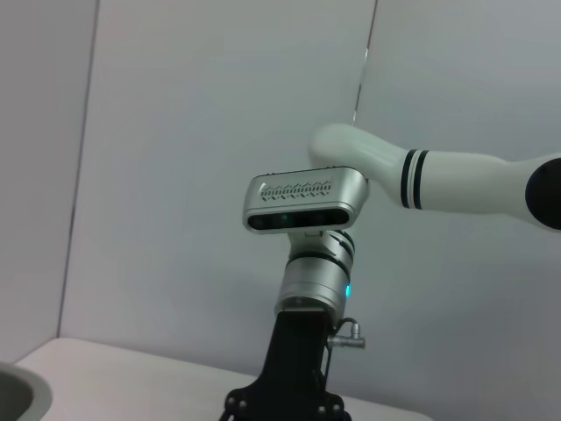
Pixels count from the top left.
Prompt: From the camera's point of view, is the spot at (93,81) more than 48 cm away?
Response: yes

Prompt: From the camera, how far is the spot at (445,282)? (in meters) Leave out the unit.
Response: 0.810

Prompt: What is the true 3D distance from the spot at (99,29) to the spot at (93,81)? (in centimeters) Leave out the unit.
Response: 7.1

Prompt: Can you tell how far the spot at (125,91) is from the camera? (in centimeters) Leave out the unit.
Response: 76.7

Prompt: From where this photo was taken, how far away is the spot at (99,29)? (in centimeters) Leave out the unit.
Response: 75.2

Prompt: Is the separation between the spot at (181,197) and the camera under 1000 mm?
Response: yes

